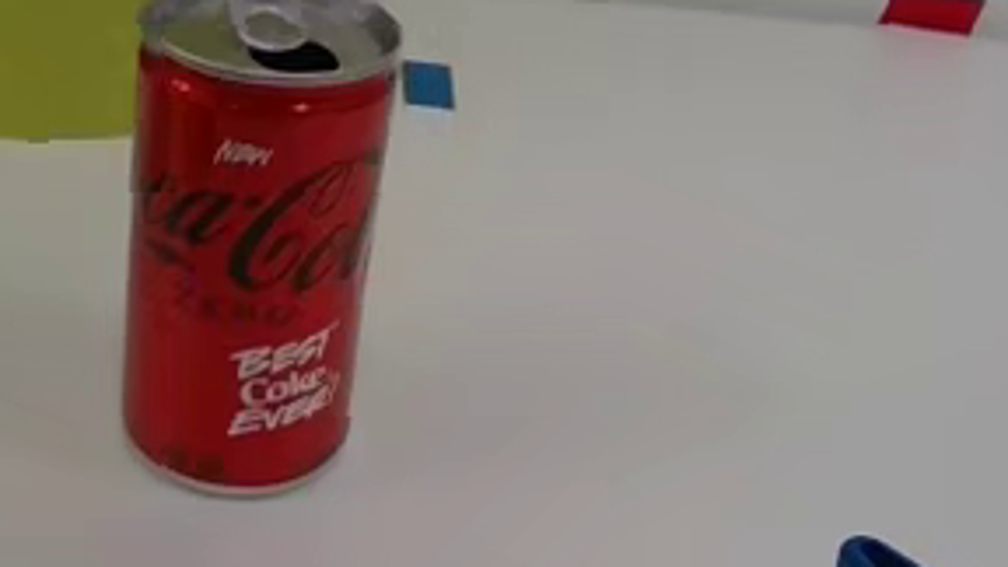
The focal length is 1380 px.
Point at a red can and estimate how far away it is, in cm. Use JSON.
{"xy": [260, 141], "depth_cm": 25.9}
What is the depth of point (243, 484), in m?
0.30
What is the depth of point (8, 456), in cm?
31.0
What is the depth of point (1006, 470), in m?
0.34
